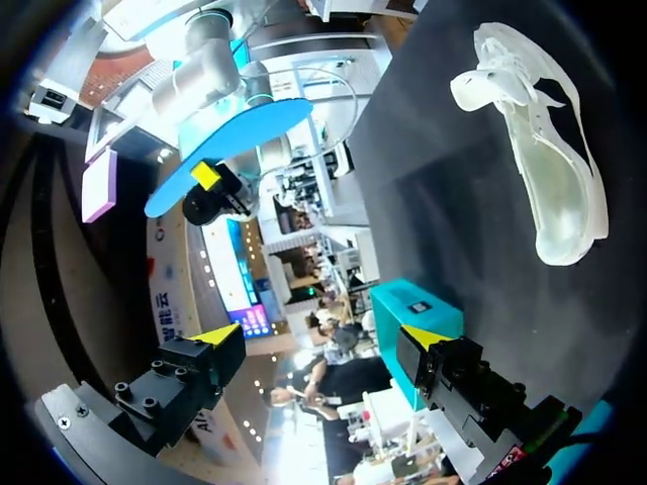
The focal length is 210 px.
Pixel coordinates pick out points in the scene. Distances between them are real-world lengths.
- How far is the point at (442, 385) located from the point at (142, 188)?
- The real-world distance between the point at (442, 385) and the point at (142, 188) is approximately 661.5 cm.
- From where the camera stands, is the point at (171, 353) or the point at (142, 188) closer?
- Of the point at (142, 188) and the point at (171, 353), the one nearer the lens is the point at (171, 353).
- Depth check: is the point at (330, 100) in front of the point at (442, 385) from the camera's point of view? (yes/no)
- no
